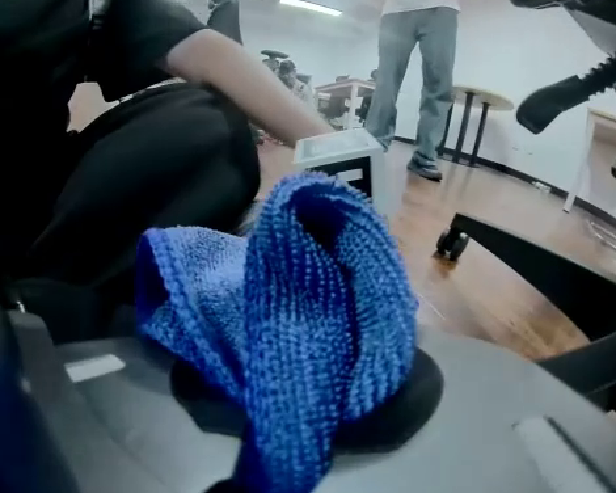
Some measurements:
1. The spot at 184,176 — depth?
The camera is 0.147 metres from the spot at 184,176.
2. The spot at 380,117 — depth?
The camera is 0.826 metres from the spot at 380,117.
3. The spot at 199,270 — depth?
The camera is 0.069 metres from the spot at 199,270.
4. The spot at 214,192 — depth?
The camera is 0.175 metres from the spot at 214,192.
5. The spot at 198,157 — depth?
The camera is 0.154 metres from the spot at 198,157.
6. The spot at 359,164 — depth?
The camera is 0.120 metres from the spot at 359,164.
